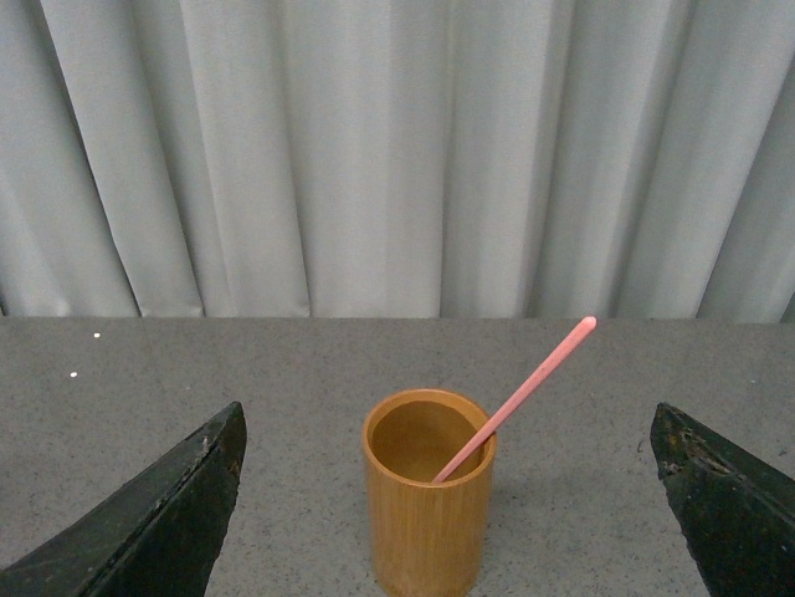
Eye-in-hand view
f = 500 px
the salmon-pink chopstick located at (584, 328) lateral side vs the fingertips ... right
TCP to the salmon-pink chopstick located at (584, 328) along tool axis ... 0.102 m
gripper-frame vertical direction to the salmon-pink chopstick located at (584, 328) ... down
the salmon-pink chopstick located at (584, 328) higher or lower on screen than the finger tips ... higher
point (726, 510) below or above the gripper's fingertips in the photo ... below
